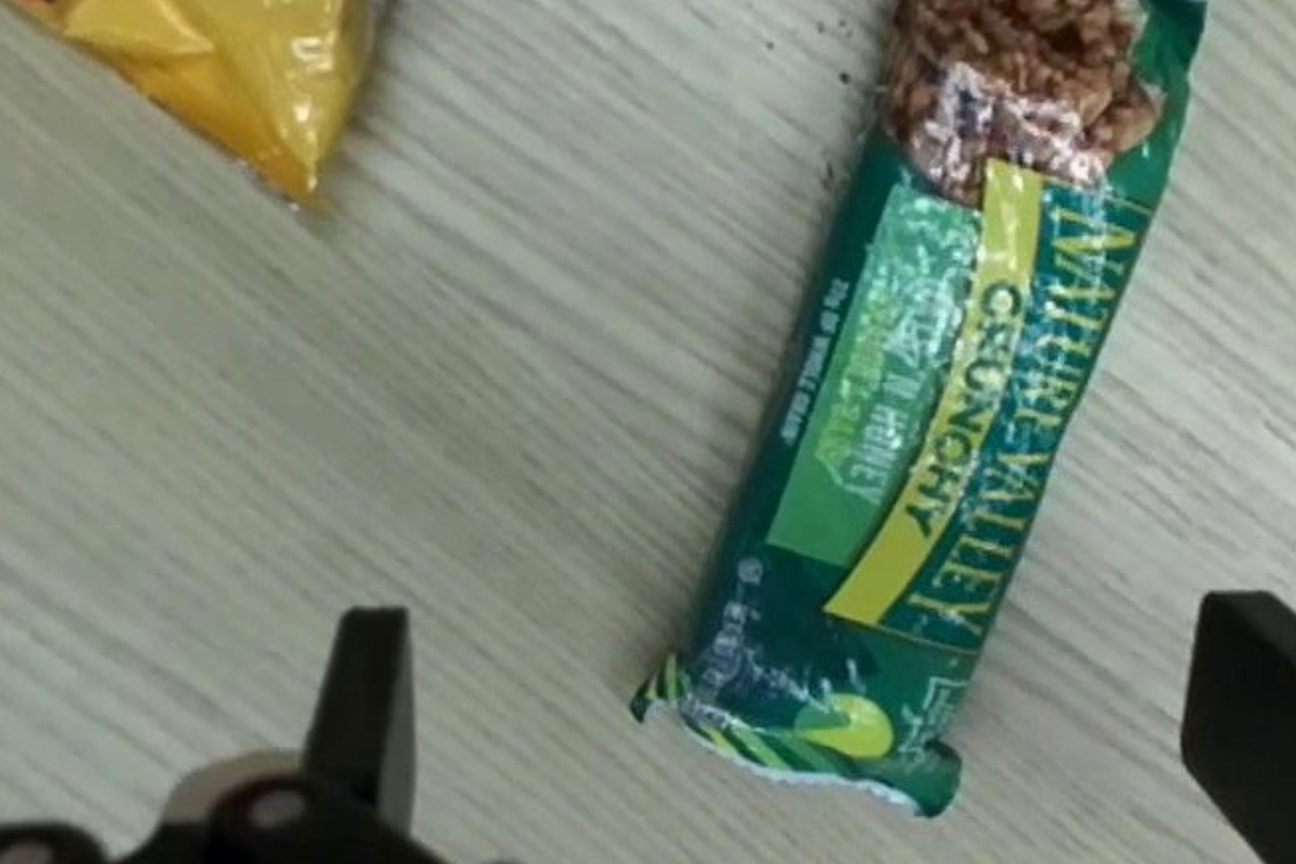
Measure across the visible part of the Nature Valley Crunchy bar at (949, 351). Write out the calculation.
True size ≈ 4.0 cm
Opposite edges: (805, 298), (1080, 401)
Apparent size = √((1080 − 805)² + (401 − 298)²) = 294 px
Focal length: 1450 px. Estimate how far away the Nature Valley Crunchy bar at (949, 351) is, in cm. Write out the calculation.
Distance from the camera = focal length × true size / apparent size = 1450 × 4.0 / 294 = 19.7 cm
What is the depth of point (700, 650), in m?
0.216
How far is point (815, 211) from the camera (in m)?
0.217
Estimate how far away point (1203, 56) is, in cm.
20.9
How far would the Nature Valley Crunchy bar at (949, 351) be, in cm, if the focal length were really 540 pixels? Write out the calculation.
Distance from the camera = focal length × true size / apparent size = 540 × 4.0 / 294 = 7.3 cm
